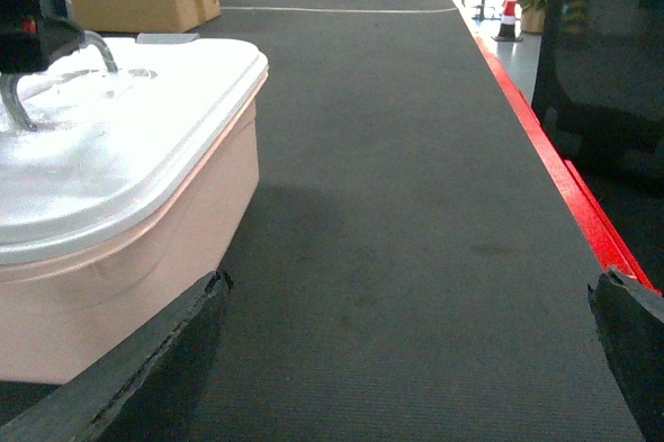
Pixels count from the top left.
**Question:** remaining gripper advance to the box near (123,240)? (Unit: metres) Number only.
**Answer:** 0.107

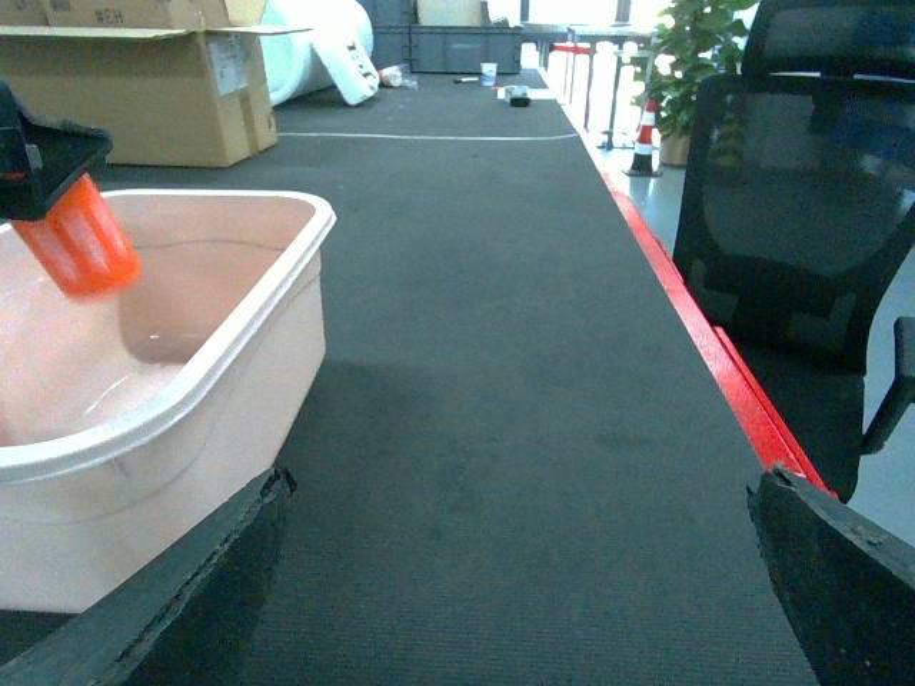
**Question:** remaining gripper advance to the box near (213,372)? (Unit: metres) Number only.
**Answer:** 0.146

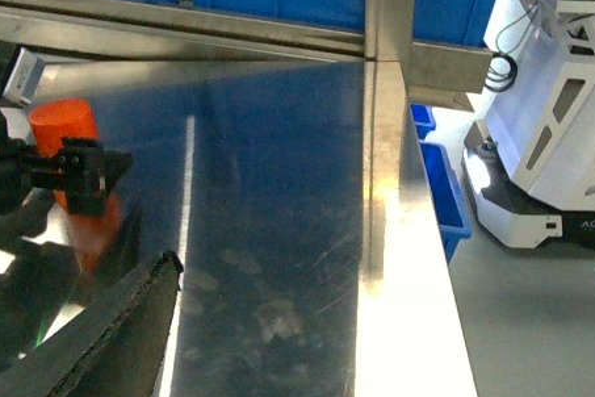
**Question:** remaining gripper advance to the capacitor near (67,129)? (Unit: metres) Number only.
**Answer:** 0.294

